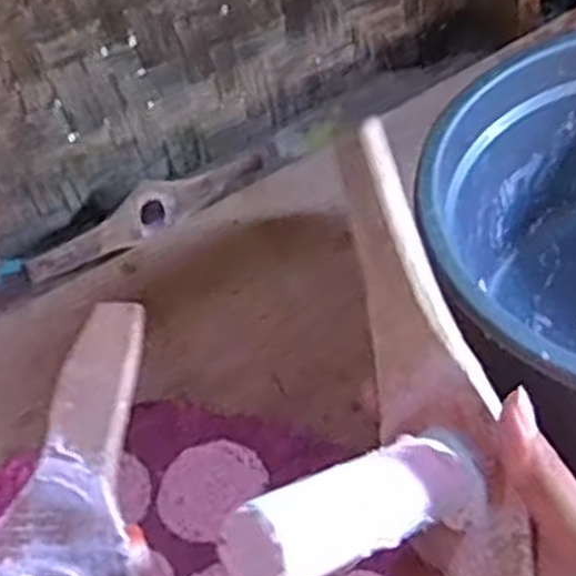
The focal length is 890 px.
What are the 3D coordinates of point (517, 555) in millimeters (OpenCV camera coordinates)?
(86, 101, 322)

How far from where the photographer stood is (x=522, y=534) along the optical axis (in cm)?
32.2

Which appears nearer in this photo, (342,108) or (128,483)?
(128,483)

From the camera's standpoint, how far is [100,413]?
354mm

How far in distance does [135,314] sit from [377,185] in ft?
0.38

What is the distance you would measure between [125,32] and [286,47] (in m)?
0.21

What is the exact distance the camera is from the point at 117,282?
86.2cm

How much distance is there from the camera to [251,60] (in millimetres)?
1089

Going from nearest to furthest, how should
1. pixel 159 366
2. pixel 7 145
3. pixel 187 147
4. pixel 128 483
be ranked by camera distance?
pixel 128 483
pixel 159 366
pixel 7 145
pixel 187 147

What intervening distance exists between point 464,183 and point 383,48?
0.53 metres

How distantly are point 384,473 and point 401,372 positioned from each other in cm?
6.3

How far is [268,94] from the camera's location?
1129mm

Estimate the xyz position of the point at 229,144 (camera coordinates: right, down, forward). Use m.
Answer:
(-0.069, -0.176, 1.129)

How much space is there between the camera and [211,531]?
0.64m

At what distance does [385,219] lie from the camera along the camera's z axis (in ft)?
1.19

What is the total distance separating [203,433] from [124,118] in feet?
1.51

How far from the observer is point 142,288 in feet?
2.81

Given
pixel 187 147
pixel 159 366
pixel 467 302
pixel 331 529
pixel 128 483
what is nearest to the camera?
pixel 331 529

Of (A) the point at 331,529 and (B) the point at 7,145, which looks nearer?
(A) the point at 331,529

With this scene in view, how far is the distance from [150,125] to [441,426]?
30.91 inches

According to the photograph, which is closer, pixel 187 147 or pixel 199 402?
pixel 199 402

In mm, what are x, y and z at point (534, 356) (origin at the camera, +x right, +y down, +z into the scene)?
(147, 41, 516)

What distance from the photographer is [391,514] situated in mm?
304
